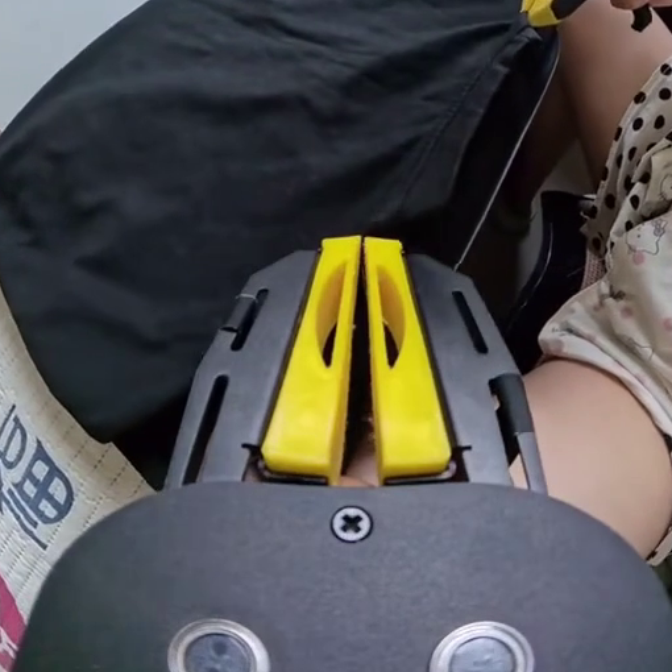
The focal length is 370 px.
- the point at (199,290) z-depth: 334 mm.
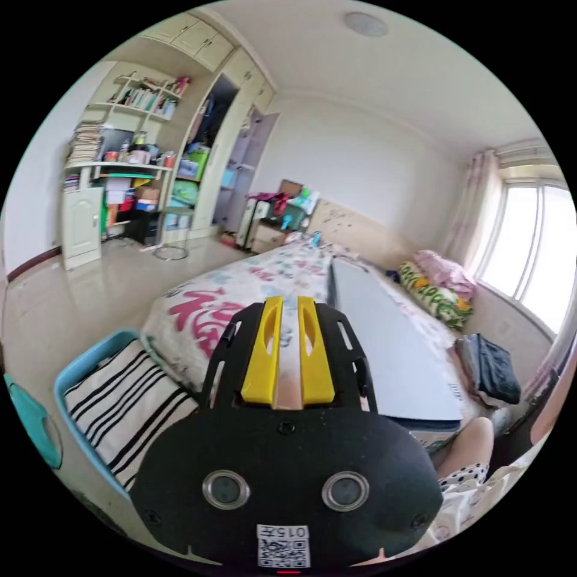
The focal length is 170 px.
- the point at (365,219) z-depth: 3262 mm.
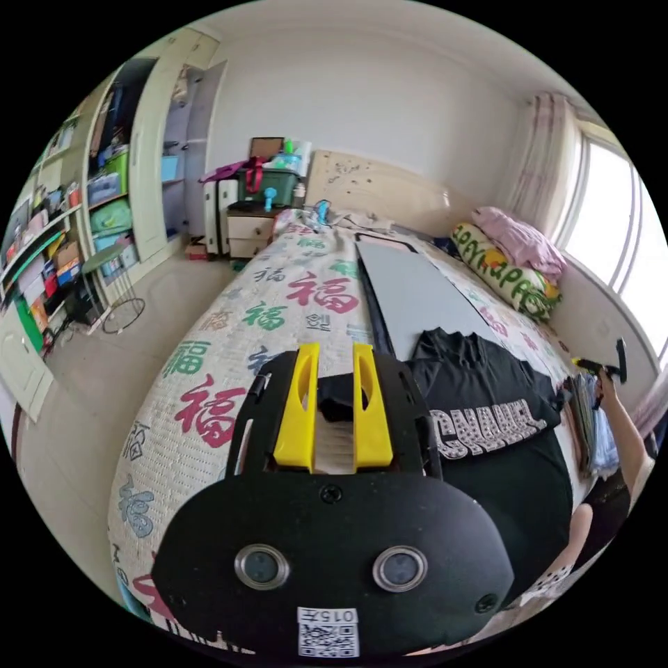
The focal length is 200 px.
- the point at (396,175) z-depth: 2070 mm.
